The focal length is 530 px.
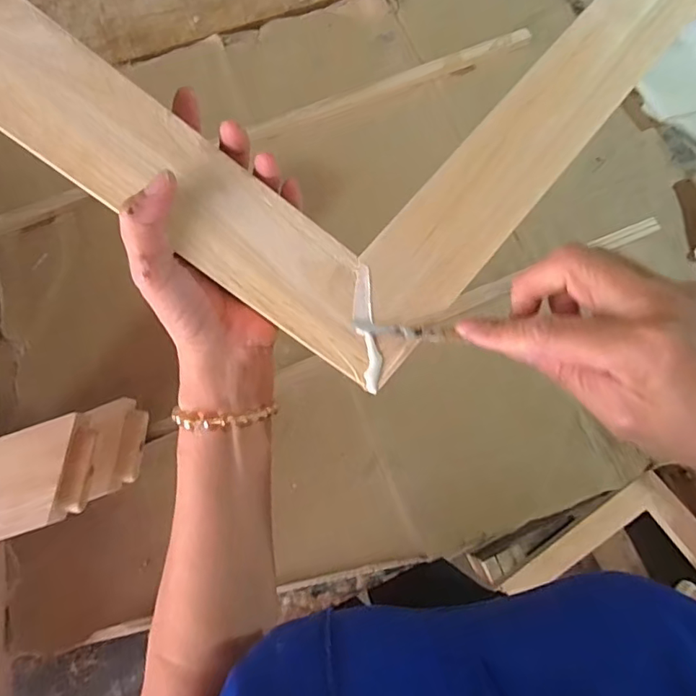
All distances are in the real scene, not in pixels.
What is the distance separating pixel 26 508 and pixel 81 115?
252 millimetres

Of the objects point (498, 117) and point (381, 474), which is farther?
point (381, 474)

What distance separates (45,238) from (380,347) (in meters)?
0.40

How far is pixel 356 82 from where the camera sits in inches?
22.48

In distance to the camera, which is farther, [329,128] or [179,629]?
[329,128]

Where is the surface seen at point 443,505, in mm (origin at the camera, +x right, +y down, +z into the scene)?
(83, 138, 504)

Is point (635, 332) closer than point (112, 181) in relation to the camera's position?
Yes

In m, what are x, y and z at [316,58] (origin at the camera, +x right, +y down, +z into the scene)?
(-0.038, -0.338, 0.574)

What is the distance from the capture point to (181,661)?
29.6 cm

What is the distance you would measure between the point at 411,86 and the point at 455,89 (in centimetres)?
4.9

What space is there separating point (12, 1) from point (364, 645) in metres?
0.36

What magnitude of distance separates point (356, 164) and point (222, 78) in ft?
0.60

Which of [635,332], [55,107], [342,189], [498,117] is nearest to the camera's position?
[635,332]

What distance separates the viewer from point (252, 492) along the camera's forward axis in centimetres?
31.1

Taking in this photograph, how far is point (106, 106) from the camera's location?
0.26 m

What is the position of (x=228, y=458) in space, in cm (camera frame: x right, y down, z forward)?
(-6.9, 6.0, 30.1)

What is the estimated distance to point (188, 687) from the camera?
0.29 m

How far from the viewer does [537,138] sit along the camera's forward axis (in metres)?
0.29

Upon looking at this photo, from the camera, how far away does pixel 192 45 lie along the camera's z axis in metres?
0.55

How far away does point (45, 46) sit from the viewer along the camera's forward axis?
0.25m

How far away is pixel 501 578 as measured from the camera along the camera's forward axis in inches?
43.77

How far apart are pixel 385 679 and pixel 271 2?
66.6cm

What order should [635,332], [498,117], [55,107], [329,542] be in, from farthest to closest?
[329,542]
[498,117]
[55,107]
[635,332]
